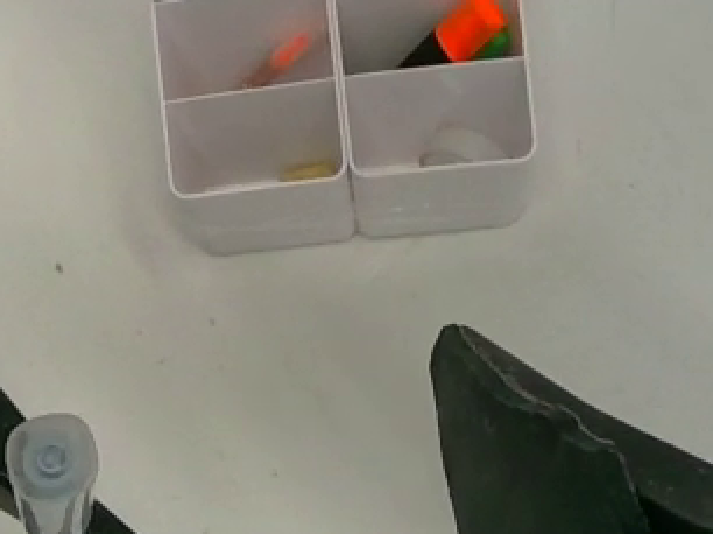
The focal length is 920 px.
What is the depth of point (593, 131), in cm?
53.5
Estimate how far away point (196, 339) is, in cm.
52.1
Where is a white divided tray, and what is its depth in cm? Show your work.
Location: (359, 113)
Endpoints: (158, 76), (525, 39)
Apparent span = √((525 - 158)² + (76 - 39)²) = 369 px
Physical span ≈ 19.5 cm
Distance = focal length × physical span / apparent span = 920 × 19.5 / 369 = 48.6 cm
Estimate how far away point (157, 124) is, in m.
0.597
